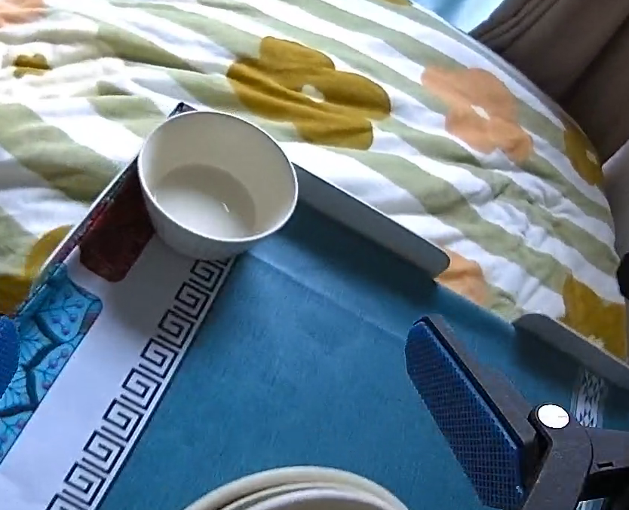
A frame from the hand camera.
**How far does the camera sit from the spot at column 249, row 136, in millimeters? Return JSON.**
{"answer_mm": 339}

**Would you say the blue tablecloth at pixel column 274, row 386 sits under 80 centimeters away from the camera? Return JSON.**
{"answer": true}

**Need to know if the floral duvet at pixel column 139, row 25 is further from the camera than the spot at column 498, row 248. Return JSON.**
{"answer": false}

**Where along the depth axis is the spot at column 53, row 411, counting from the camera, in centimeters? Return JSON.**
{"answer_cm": 23.9}

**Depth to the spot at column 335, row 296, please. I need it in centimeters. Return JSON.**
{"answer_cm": 36.6}

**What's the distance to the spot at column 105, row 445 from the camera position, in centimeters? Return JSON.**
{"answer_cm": 24.5}

